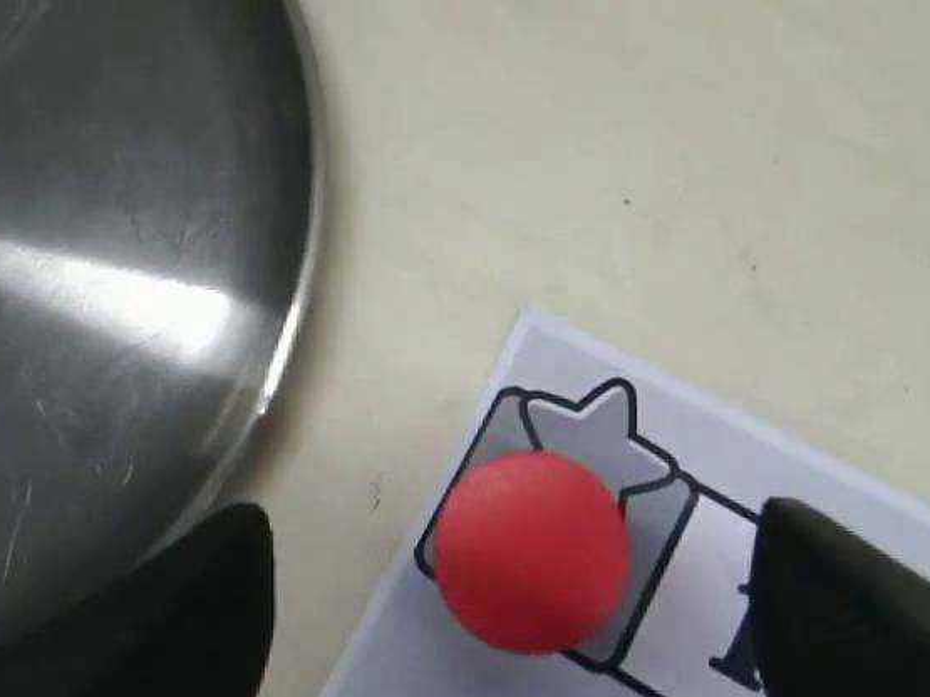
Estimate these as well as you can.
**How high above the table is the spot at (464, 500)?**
It's 54 millimetres up.

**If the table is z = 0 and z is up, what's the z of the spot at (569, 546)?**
Its height is 54 millimetres.

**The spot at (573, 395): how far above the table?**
It's 0 millimetres up.

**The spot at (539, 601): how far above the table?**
Its height is 54 millimetres.

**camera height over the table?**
It's 200 millimetres up.

